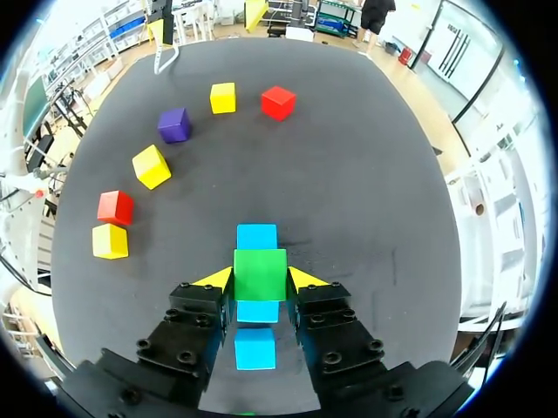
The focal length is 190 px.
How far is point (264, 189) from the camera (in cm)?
18.3
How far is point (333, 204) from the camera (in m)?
0.18
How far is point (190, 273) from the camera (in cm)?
15.1
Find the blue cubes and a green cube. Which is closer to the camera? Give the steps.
Blue cubes: pixel (256, 235), depth ≈ 13.7 cm
Green cube: pixel (260, 273), depth ≈ 9.5 cm
Depths: 9.5 < 13.7
Closer to the camera: green cube
